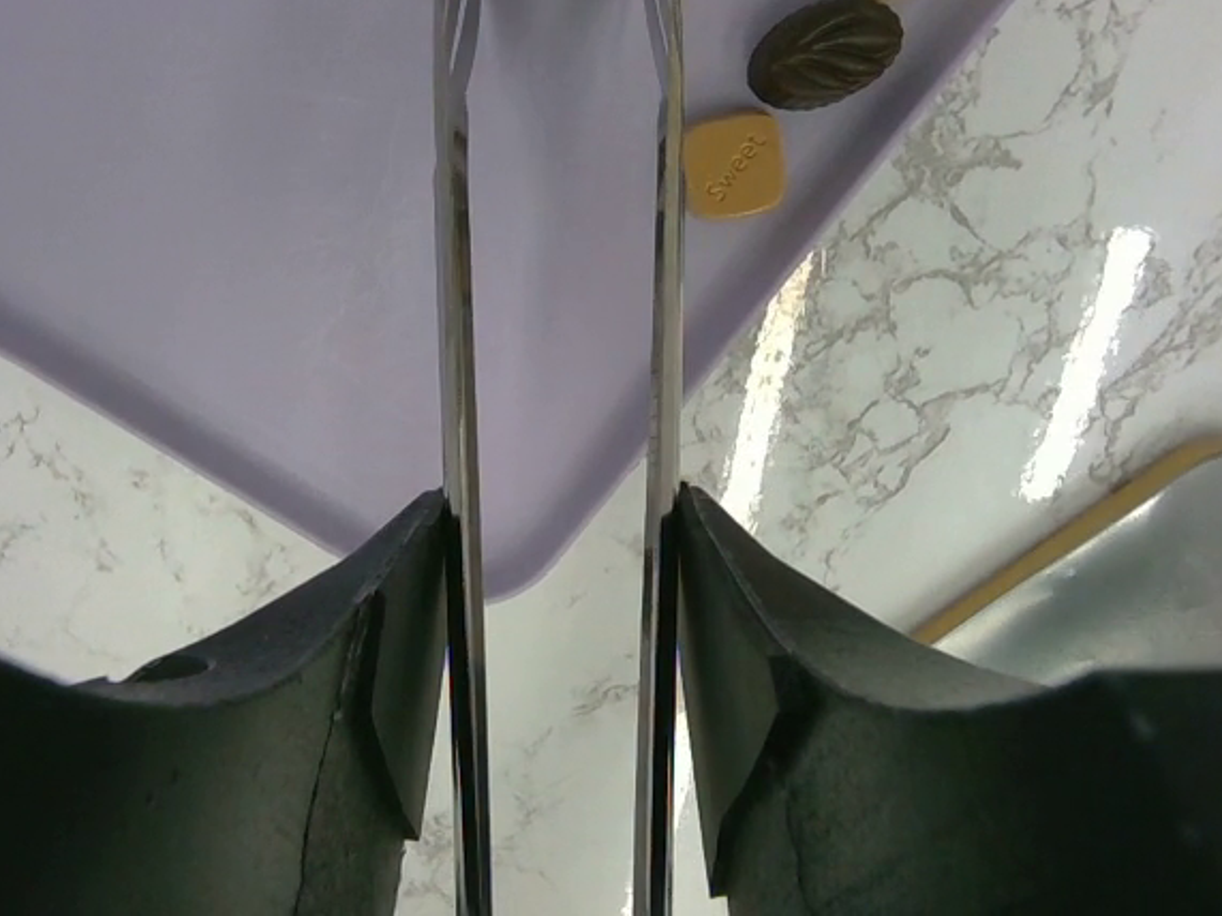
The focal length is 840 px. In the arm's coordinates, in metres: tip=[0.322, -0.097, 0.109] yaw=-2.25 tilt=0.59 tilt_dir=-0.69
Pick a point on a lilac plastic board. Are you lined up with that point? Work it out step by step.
Lilac plastic board: at (155, 112)
Spot straight below the gripper: (560, 375)
Error right in the image ~ -0.105 m
Error up in the image ~ 0.072 m
Image right, in the arm's axes = (cos(yaw), sin(yaw)) = (cos(-2.25), sin(-2.25)) = (-0.628, -0.778)
Image up, in the arm's axes = (-sin(yaw), cos(yaw)) = (0.778, -0.628)
Move = error right * image right + error up * image up = -0.105 * (-0.628, -0.778) + 0.072 * (0.778, -0.628) = (0.122, 0.036) m
Goal = tip + move = (0.322, -0.097) + (0.122, 0.036) = (0.444, -0.061) m
Distance to move = sqrt(0.122**2 + 0.036**2) = 0.127 m
Lined up (within 0.02 m)? 0.127 >= 0.02, so no
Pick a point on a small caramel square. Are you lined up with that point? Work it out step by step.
Small caramel square: at (735, 155)
Spot straight below the gripper: (560, 375)
Error right in the image ~ 0.045 m
Error up in the image ~ 0.061 m
Image right, in the arm's axes = (cos(yaw), sin(yaw)) = (cos(-2.25), sin(-2.25)) = (-0.628, -0.778)
Image up, in the arm's axes = (-sin(yaw), cos(yaw)) = (0.778, -0.628)
Move = error right * image right + error up * image up = 0.045 * (-0.628, -0.778) + 0.061 * (0.778, -0.628) = (0.019, -0.073) m
Goal = tip + move = (0.322, -0.097) + (0.019, -0.073) = (0.341, -0.170) m
Distance to move = sqrt(0.019**2 + (-0.073)**2) = 0.075 m
Lined up (within 0.02 m)? 0.075 >= 0.02, so no
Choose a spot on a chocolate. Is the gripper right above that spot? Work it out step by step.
Chocolate: at (835, 43)
Spot straight below the gripper: (560, 375)
Error right in the image ~ 0.066 m
Error up in the image ~ 0.087 m
Image right, in the arm's axes = (cos(yaw), sin(yaw)) = (cos(-2.25), sin(-2.25)) = (-0.628, -0.778)
Image up, in the arm's axes = (-sin(yaw), cos(yaw)) = (0.778, -0.628)
Move = error right * image right + error up * image up = 0.066 * (-0.628, -0.778) + 0.087 * (0.778, -0.628) = (0.026, -0.106) m
Goal = tip + move = (0.322, -0.097) + (0.026, -0.106) = (0.348, -0.203) m
Distance to move = sqrt(0.026**2 + (-0.106)**2) = 0.109 m
Lined up (within 0.02 m)? 0.109 >= 0.02, so no
